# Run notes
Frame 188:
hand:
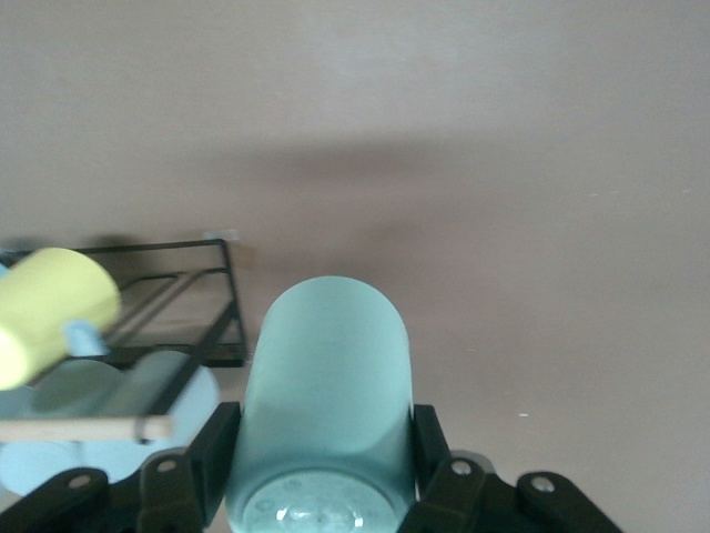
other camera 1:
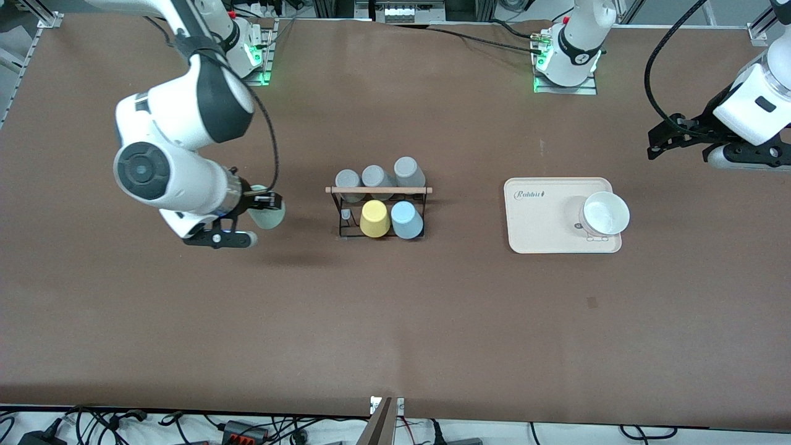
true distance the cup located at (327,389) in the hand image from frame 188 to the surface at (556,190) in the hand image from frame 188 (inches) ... 12.2
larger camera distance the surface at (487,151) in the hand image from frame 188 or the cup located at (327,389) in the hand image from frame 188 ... surface at (487,151) in the hand image from frame 188
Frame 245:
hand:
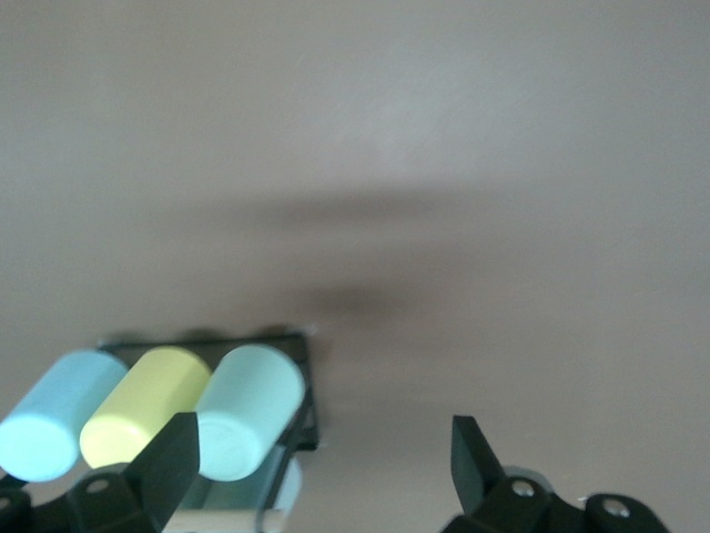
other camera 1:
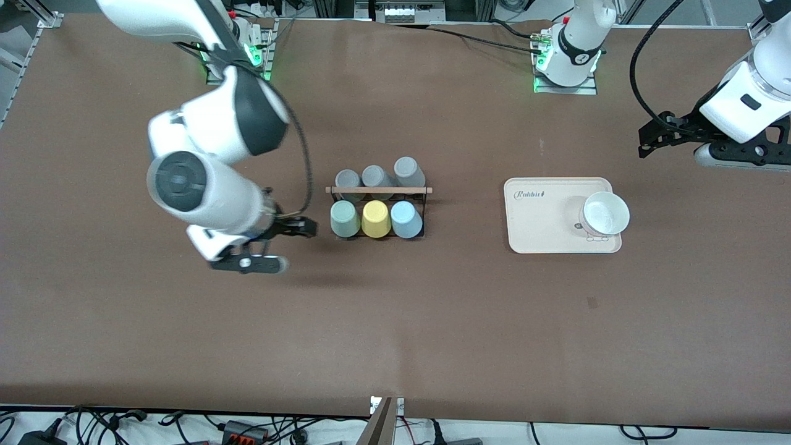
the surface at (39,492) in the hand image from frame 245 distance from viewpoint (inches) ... 20.5
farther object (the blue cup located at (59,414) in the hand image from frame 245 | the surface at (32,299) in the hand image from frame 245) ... surface at (32,299) in the hand image from frame 245
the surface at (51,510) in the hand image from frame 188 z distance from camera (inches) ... 3.8
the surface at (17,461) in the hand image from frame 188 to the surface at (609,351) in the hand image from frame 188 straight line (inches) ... 19.4
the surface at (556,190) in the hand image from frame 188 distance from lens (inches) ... 14.4
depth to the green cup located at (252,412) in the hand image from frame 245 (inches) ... 12.0
